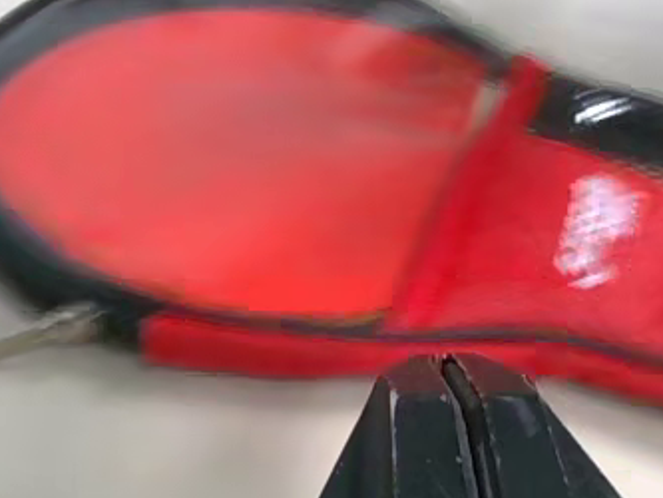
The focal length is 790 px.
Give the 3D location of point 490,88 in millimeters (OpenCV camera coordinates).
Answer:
(49, -49, 242)

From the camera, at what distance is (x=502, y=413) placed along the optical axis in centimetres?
7.4

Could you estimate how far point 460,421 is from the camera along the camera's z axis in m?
0.074

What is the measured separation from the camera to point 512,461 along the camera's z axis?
0.223 ft

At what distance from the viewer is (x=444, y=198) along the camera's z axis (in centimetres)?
19.9

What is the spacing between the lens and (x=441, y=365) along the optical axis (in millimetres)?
90

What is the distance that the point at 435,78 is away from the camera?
0.242 m

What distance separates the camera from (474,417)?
74mm

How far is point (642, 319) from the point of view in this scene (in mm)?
173

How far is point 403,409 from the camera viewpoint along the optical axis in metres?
0.076
